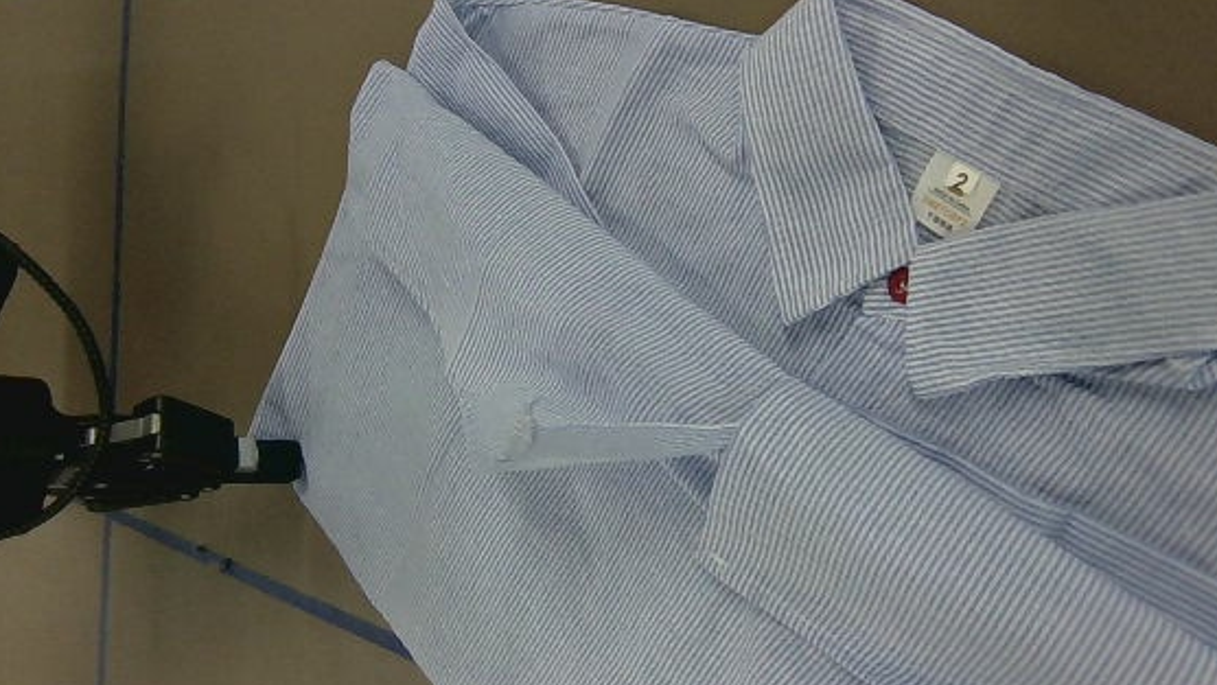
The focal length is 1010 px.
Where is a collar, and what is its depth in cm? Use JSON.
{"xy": [1137, 244], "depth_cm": 29.6}
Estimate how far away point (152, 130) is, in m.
0.667
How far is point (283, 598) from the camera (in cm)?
58.3
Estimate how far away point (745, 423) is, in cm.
36.2
